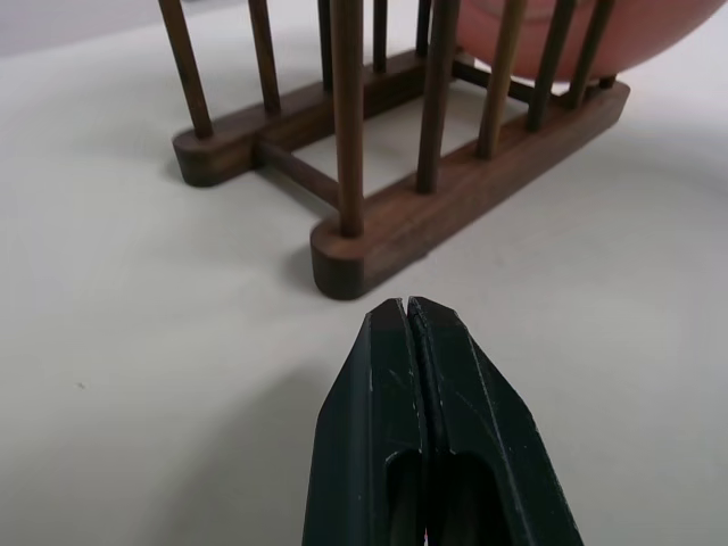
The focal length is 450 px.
1. Using depth, how far is pixel x=163, y=503 from the rack at x=375, y=217?
Taking depth into account, pixel x=163, y=503 and the rack at x=375, y=217 are 10.3 centimeters apart.
2. Does pixel x=408, y=100 appear closer to the camera than the rack at x=375, y=217 in this picture?
No
3. i need the depth for pixel x=163, y=503
The camera depth at pixel x=163, y=503 is 10.3 centimeters.
4. Work out how far pixel x=560, y=149 is from the camera's viewpoint.
Pixel x=560, y=149 has a depth from the camera of 21.5 centimeters.
5. What's the range from the camera to pixel x=282, y=385?
Pixel x=282, y=385 sits 12.8 centimeters from the camera.
6. Pixel x=282, y=385 is how far from pixel x=454, y=397?
The distance from pixel x=454, y=397 to pixel x=282, y=385 is 7.4 centimeters.
7. Could you estimate how far pixel x=294, y=253 is from the camera?
Along the camera's viewing axis, pixel x=294, y=253 is 17.1 centimeters out.
8. What's the depth to pixel x=454, y=397?
Looking through the camera, pixel x=454, y=397 is about 6.4 centimeters away.
